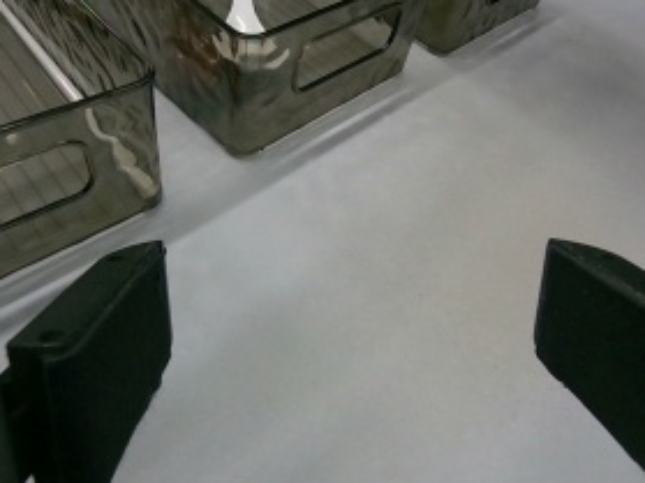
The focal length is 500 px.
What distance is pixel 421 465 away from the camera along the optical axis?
0.199 metres

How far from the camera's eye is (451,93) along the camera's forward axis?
344 mm

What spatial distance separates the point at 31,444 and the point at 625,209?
0.330 metres

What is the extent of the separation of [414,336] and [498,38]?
280 millimetres

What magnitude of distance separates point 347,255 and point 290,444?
3.74 inches

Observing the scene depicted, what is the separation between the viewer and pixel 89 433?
6.8cm

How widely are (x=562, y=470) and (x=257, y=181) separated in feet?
0.637

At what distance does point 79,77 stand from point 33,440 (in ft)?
0.829

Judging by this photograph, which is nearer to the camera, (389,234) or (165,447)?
(165,447)

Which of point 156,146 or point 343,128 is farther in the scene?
point 343,128

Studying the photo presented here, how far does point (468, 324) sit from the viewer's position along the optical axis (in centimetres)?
24.0

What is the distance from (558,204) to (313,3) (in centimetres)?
23.1

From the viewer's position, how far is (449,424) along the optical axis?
0.211 meters

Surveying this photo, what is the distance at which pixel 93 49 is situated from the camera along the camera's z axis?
0.230m

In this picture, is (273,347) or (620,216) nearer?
(273,347)

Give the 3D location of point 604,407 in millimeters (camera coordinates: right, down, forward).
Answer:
(46, 27, 82)

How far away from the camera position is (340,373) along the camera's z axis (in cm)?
21.6

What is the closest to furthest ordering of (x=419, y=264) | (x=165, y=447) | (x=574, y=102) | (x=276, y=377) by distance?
(x=165, y=447)
(x=276, y=377)
(x=419, y=264)
(x=574, y=102)

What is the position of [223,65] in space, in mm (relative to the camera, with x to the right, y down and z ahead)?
(-47, -83, 235)

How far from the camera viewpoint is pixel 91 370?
0.068 meters

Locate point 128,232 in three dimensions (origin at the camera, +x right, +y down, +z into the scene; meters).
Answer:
(-0.093, -0.004, 0.239)

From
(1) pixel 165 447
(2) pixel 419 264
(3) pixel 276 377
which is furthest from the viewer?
(2) pixel 419 264

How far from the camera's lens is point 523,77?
1.213 ft
